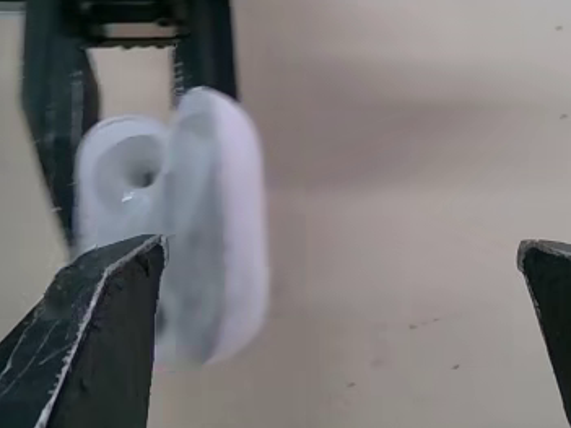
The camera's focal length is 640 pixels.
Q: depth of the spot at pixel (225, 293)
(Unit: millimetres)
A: 113 mm
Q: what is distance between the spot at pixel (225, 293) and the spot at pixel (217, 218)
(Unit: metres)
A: 0.013 m
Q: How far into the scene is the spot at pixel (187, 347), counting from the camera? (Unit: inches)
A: 4.8 in
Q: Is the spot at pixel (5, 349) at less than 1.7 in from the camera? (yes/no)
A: No
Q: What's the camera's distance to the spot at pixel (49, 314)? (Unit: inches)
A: 2.8 in
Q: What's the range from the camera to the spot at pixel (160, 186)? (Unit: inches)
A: 4.9 in
